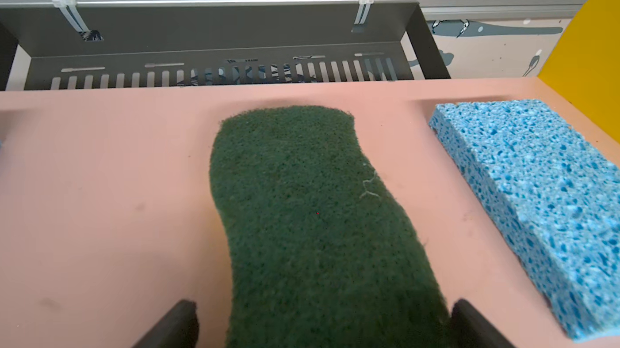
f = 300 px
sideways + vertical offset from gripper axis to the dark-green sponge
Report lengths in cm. Left 1.6 cm, up 2.4 cm
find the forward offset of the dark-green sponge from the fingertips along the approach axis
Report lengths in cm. 5.8 cm
